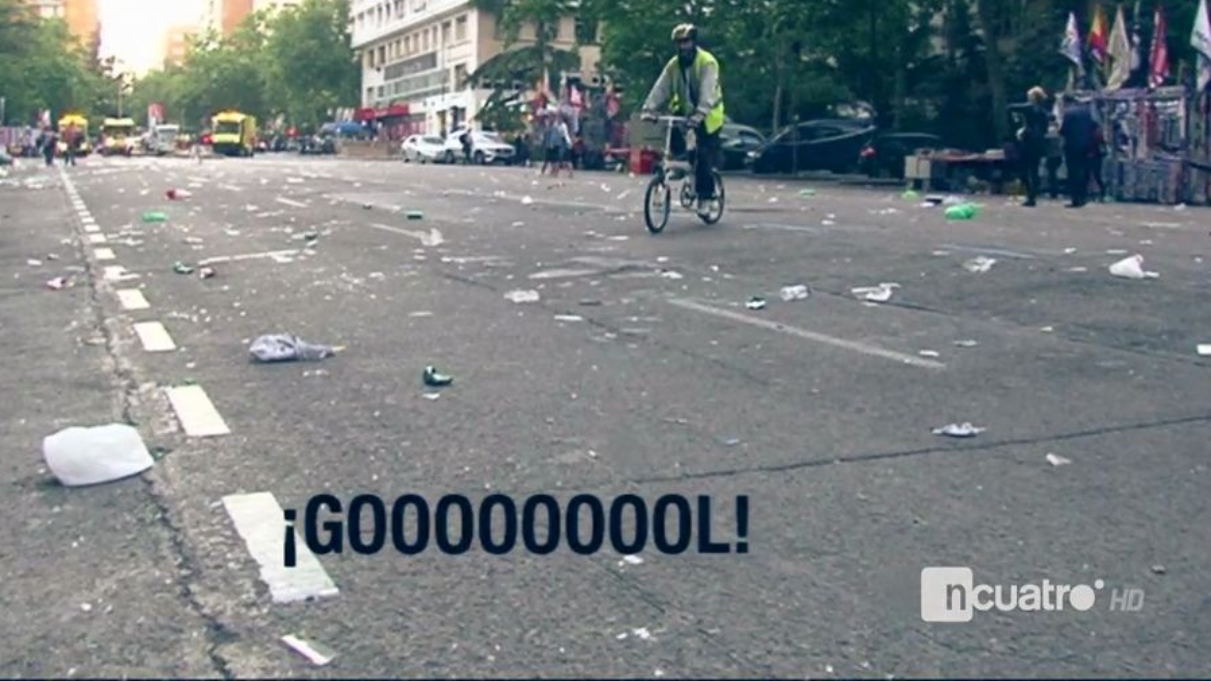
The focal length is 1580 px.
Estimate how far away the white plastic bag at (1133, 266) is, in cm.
1152.3
